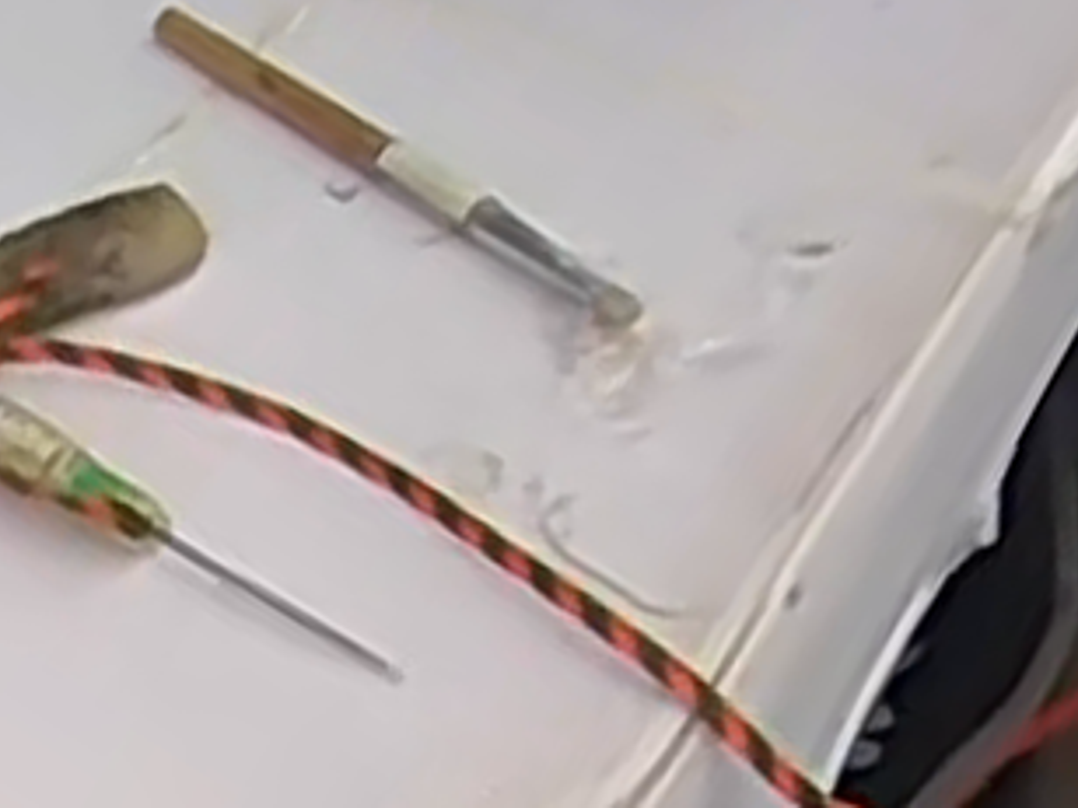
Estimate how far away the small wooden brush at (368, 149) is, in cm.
50.6
